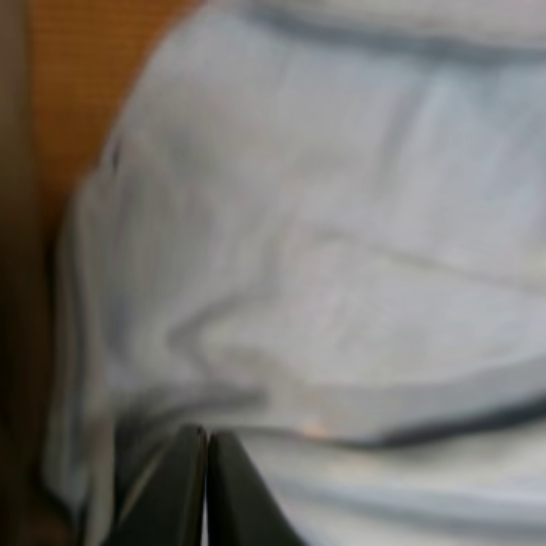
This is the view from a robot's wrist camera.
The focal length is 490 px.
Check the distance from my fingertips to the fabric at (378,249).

0.091 meters

